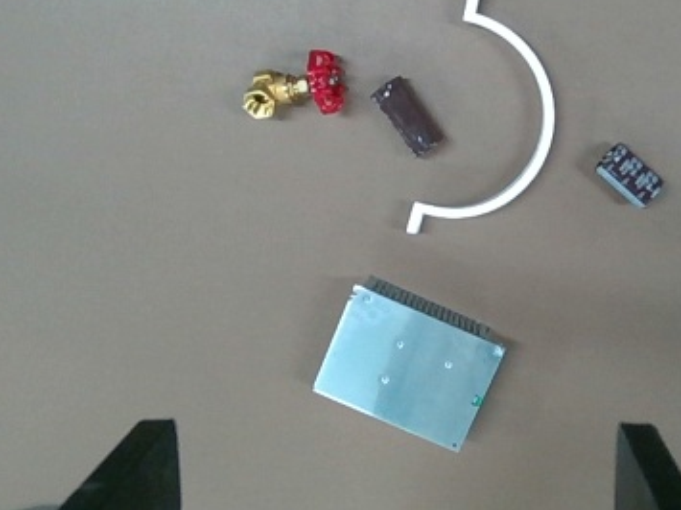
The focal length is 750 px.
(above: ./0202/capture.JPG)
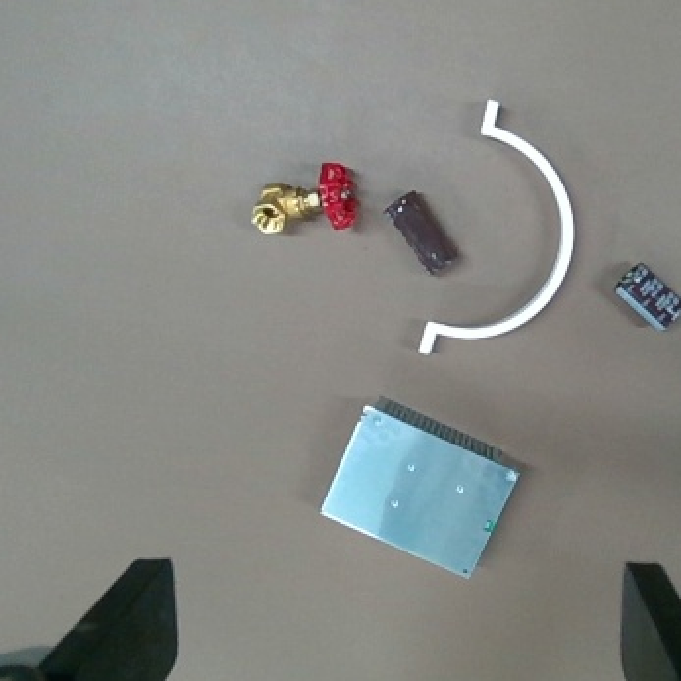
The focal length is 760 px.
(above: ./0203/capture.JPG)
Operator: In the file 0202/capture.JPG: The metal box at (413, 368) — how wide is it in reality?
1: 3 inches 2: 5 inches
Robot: 2
